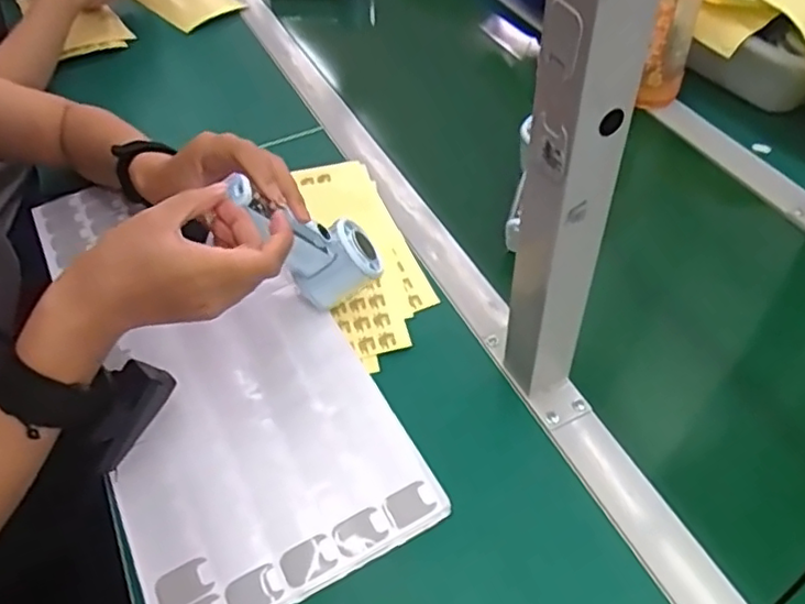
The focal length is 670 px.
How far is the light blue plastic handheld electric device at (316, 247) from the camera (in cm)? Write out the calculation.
Opposite edges: (235, 173), (334, 308)
True span: about 12.8 cm
Span in the image = sqrt((334 - 235)^2 + (308 - 173)^2) = 167 px
Distance from the camera = focal length * true span / span in the image = 670 * 12.8 / 167 = 51.4 cm
